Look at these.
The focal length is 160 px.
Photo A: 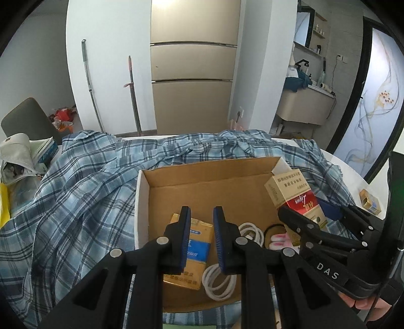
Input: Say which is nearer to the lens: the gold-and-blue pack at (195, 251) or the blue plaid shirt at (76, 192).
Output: The gold-and-blue pack.
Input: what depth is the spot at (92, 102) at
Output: Roughly 1170 millimetres.
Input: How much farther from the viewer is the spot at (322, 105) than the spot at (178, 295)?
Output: Roughly 1003 millimetres.
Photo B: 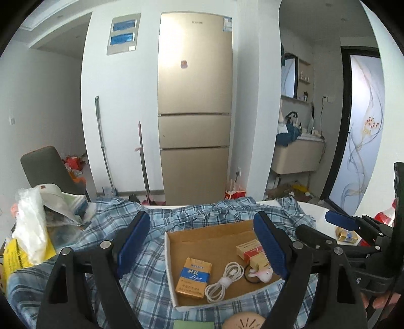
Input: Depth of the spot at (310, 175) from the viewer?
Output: Roughly 1883 millimetres.
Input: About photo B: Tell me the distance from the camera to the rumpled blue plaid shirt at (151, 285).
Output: Roughly 235 millimetres.
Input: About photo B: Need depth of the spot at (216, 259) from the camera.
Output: Roughly 308 millimetres.
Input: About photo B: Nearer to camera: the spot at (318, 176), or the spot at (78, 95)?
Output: The spot at (318, 176).
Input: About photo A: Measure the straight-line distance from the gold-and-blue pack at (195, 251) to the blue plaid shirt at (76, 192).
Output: Roughly 212 millimetres.
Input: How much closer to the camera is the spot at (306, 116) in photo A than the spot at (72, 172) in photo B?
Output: 669 millimetres.
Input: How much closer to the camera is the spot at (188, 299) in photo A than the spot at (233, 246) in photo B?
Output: 215 millimetres.
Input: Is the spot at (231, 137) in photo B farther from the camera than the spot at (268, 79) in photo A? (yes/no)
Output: Yes.
